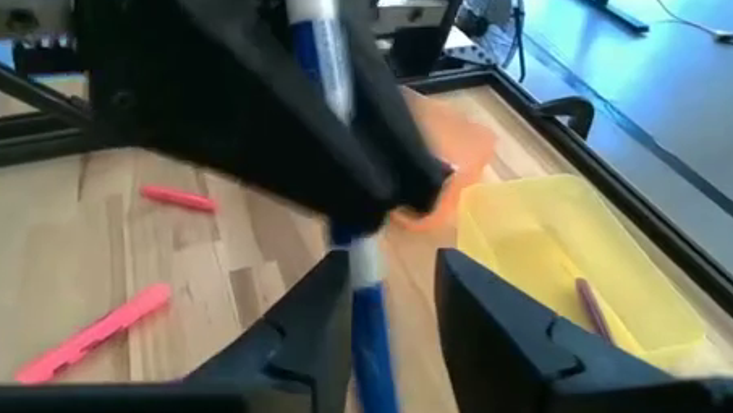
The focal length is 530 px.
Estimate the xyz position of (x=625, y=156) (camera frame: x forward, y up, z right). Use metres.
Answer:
(2.181, 0.209, 1.065)

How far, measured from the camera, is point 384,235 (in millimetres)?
517

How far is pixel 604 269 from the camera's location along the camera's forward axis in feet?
1.58

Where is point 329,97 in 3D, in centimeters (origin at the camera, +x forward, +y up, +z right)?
(9.7, 2.0, -0.7)

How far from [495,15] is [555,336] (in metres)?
2.21

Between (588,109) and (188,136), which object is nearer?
(188,136)

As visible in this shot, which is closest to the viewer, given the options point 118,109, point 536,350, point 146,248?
point 536,350

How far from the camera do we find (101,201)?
20.72 inches

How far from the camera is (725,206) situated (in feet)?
6.48

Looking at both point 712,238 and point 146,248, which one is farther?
point 712,238

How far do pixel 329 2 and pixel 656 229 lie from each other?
0.52m

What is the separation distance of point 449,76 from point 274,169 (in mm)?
645

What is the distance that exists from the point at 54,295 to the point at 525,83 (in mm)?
2405

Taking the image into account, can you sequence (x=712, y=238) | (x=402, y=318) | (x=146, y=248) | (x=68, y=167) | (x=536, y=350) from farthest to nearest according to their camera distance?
(x=712, y=238), (x=68, y=167), (x=146, y=248), (x=402, y=318), (x=536, y=350)

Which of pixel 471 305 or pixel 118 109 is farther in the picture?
pixel 118 109

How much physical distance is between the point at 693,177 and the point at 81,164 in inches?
86.56

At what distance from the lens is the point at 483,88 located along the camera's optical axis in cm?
73.2

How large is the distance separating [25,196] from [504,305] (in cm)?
58.1

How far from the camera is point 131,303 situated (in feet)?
1.40

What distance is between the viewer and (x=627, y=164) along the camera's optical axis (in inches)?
84.20

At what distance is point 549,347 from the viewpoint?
6.7cm

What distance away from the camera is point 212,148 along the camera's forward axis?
0.370 ft

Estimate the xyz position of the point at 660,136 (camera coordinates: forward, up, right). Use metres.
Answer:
(2.251, 0.298, 1.252)
